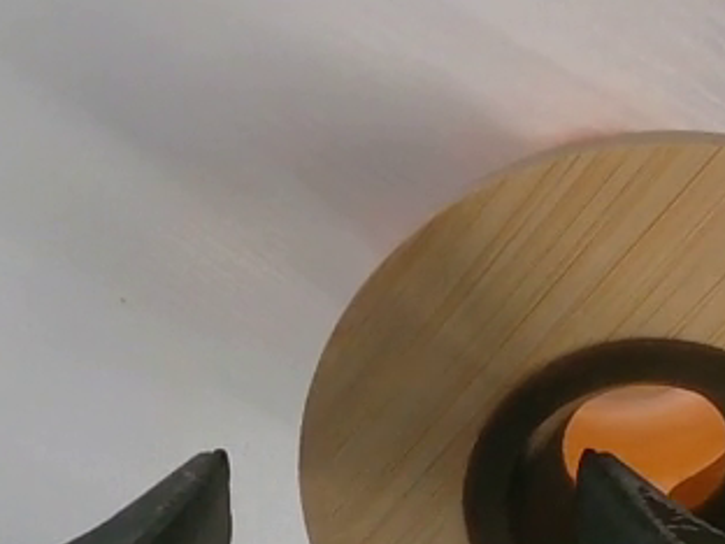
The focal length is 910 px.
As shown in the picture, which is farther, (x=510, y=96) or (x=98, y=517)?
(x=98, y=517)

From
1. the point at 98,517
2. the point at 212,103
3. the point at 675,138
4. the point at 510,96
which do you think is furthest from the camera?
the point at 98,517

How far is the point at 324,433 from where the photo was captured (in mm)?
154

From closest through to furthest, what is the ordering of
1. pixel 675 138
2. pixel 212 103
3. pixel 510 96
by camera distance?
pixel 675 138 → pixel 510 96 → pixel 212 103

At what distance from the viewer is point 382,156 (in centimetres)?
28.2

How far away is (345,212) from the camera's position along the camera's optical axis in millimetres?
290

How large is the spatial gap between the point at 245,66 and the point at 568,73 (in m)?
0.097

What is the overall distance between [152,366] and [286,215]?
0.078m

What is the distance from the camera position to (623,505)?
0.113 metres

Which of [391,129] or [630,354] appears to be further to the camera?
[391,129]

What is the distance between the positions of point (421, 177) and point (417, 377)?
142 millimetres

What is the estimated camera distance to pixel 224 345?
0.315m

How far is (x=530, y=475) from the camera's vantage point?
0.511 ft

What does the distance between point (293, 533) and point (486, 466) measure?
19.9cm

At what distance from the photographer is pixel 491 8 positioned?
26.2 centimetres

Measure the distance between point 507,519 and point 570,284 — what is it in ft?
0.143

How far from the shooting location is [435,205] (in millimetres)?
282

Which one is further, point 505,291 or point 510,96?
point 510,96

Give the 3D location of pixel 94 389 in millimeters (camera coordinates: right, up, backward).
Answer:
(-98, -43, -334)

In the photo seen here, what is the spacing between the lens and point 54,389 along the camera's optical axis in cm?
33.9

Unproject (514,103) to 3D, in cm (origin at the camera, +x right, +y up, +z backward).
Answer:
(4.5, 4.9, -26.7)

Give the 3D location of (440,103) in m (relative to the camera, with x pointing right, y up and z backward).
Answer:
(0.023, 0.049, -0.273)
